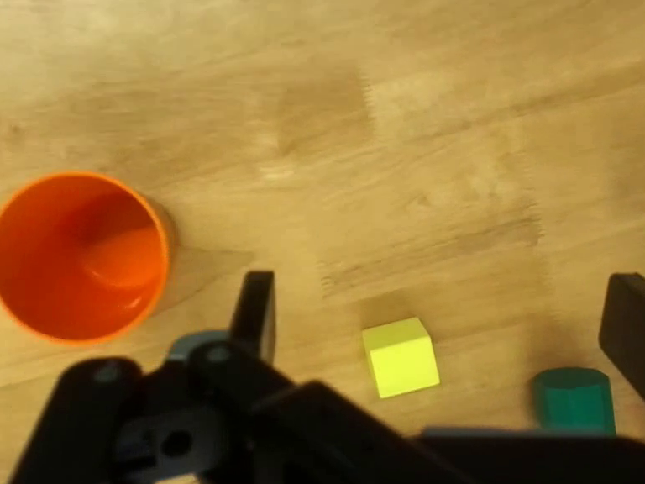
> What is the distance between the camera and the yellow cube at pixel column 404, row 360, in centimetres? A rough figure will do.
I'd say 33 centimetres.
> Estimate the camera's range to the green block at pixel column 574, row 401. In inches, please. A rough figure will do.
The camera is 13 inches from the green block at pixel column 574, row 401.
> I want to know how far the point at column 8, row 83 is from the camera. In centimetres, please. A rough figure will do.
I'd say 34 centimetres.
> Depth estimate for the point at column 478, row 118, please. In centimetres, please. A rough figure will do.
It's about 36 centimetres away.
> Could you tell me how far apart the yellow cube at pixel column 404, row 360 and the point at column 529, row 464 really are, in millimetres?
Just about 246 millimetres.
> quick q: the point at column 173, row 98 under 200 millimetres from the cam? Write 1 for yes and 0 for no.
0
